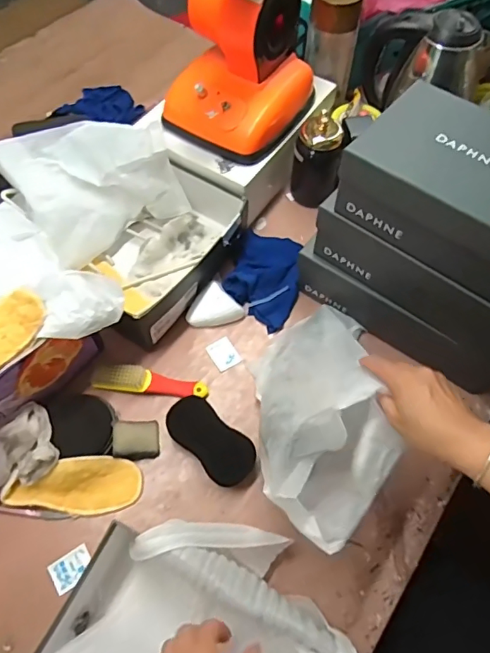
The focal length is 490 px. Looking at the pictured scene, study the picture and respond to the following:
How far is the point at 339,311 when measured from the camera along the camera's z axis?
73.0cm

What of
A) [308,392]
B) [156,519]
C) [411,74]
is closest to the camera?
[308,392]

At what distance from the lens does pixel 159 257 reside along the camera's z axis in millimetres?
768

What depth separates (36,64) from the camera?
3.300ft

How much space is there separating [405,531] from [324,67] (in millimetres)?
753

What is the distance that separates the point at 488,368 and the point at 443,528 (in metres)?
0.21

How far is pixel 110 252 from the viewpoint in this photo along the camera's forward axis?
785 mm

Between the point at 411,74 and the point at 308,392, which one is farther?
the point at 411,74

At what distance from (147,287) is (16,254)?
0.21 meters

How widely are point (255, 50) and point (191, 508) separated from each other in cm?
61.6

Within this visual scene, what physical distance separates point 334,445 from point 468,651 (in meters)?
0.29

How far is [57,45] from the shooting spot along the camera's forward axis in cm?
104.8

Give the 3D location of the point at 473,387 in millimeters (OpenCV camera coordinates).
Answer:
(318, 84, 678)

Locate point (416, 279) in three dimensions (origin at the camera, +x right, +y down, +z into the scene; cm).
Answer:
(22.2, -6.2, 62.9)

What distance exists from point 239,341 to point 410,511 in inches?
12.45

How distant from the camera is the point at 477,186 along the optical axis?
0.49 metres

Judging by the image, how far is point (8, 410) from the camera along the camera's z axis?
1.980ft

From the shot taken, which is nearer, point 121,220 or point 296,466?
point 296,466

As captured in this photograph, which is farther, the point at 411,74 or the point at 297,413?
the point at 411,74

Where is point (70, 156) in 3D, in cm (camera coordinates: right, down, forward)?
(-26.7, -26.1, 74.7)

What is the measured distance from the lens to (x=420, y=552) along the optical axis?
0.59m

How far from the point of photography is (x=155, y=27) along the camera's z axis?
1.06 metres

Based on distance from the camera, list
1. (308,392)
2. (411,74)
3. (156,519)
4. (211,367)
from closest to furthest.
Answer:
(308,392)
(156,519)
(211,367)
(411,74)
